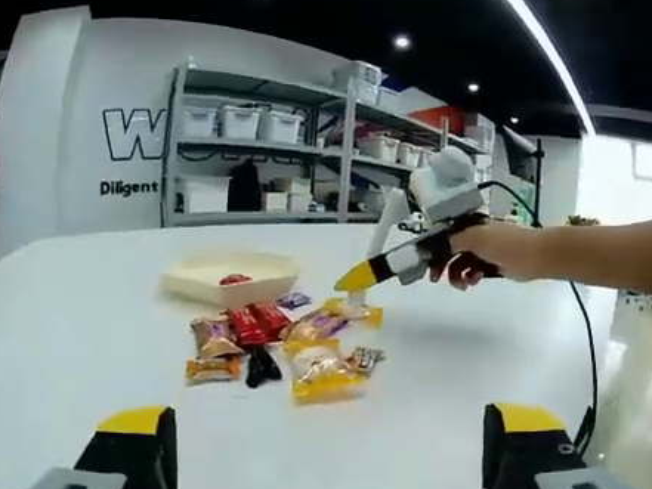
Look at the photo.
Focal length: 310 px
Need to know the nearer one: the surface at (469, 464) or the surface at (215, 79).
surface at (469, 464)
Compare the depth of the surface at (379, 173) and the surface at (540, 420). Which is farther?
surface at (379, 173)
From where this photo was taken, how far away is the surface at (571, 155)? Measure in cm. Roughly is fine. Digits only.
370
